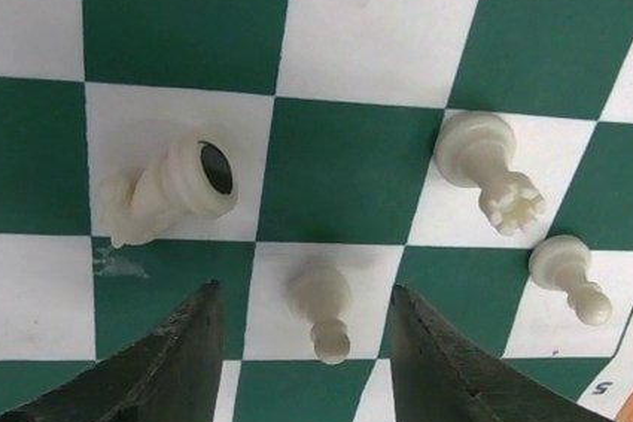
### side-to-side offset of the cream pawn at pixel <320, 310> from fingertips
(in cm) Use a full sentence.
The off-center distance of the cream pawn at pixel <320, 310> from the gripper centerline is 0.3 cm right.

